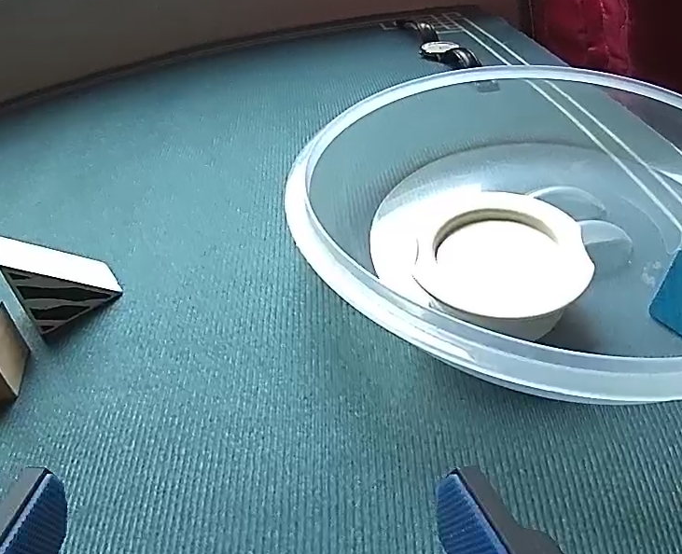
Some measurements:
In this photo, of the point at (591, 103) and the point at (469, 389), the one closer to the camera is the point at (469, 389).
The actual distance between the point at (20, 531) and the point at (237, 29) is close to 571 mm.
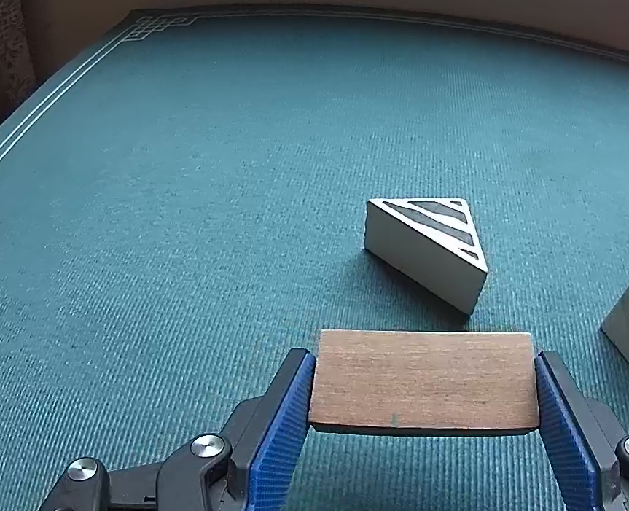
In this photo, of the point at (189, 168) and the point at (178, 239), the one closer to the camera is the point at (178, 239).
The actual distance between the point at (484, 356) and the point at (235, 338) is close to 104 mm.
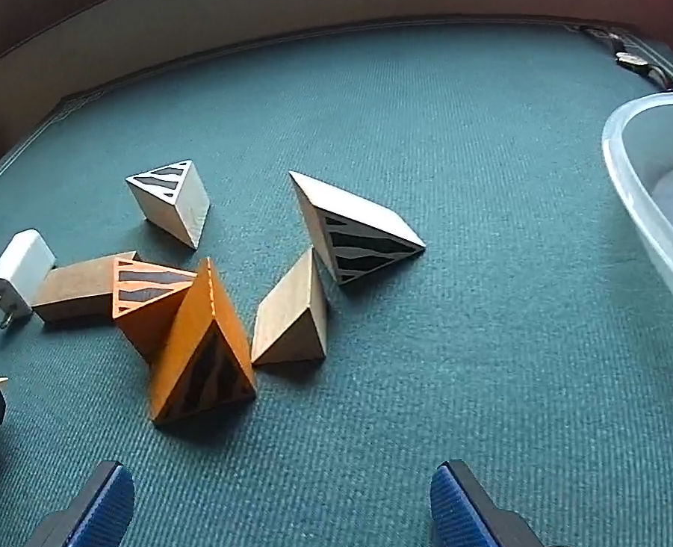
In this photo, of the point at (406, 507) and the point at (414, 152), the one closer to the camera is the point at (406, 507).
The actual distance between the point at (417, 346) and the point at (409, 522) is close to 63 mm.
